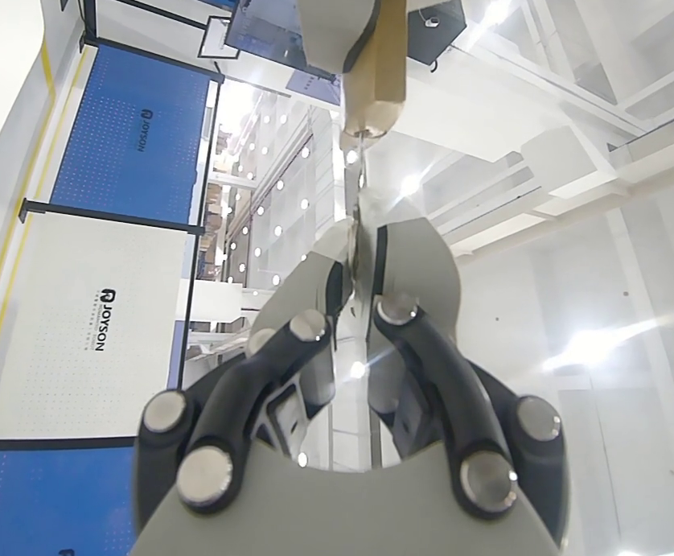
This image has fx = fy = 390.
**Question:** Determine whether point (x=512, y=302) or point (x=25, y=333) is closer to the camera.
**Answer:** point (x=25, y=333)

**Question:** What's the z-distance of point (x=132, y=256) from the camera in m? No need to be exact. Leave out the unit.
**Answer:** 2.6

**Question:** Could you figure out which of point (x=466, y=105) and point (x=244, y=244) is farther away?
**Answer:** point (x=244, y=244)

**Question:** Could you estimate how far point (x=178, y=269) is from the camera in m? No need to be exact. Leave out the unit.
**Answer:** 2.7

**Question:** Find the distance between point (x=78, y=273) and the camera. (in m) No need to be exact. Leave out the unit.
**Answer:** 2.4

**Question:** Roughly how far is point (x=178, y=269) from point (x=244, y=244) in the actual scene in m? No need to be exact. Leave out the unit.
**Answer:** 5.6

